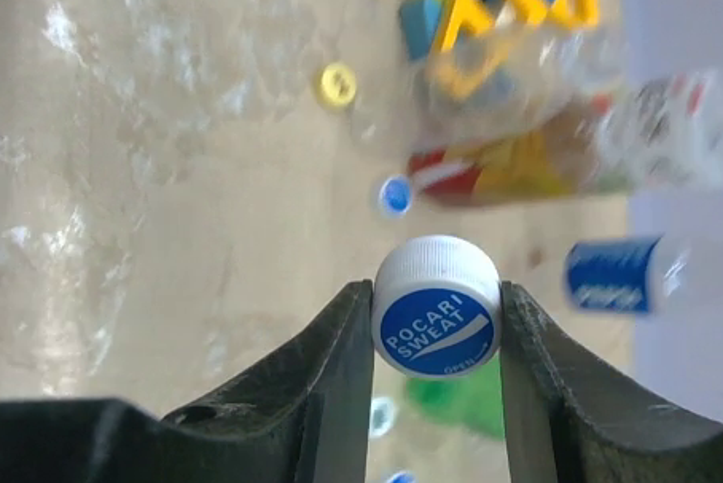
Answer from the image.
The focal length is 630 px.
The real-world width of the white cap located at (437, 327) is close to 1.1 inches.
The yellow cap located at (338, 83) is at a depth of 17.2 inches.
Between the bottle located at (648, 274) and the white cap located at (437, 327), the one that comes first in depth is the white cap.
